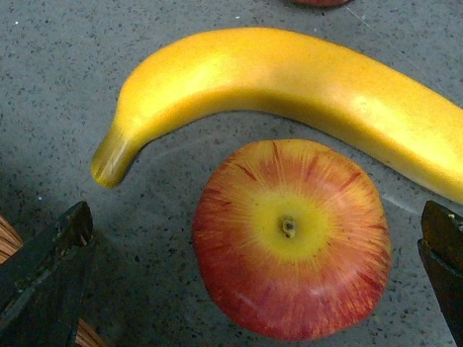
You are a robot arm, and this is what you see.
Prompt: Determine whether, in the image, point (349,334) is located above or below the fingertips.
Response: below

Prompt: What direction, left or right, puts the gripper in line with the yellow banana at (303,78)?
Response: right

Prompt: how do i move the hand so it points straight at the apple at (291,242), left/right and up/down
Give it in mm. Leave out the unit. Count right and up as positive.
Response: (15, -21)

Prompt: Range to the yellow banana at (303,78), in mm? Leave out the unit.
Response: 174

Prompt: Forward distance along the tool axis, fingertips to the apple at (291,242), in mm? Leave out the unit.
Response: 8

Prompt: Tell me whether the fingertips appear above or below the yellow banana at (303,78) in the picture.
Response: below

